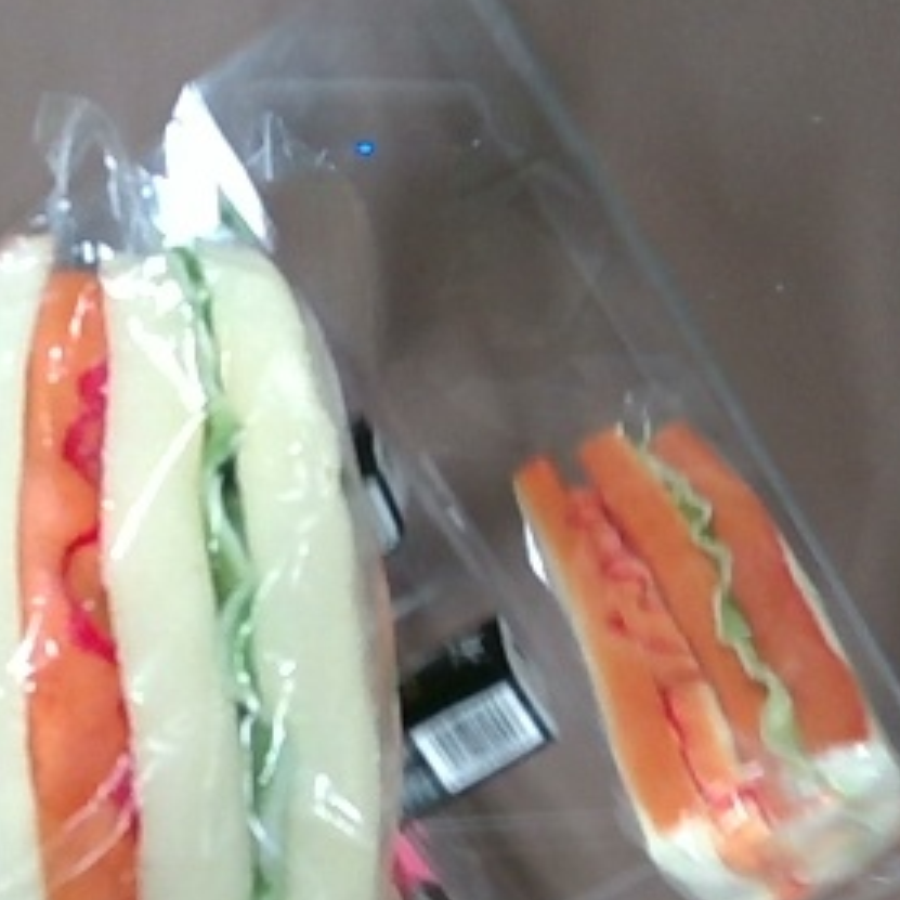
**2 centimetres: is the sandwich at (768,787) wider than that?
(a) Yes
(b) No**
(a)

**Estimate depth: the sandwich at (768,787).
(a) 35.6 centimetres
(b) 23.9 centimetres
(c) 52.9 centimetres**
(b)

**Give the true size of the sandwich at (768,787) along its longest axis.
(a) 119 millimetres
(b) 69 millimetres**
(a)

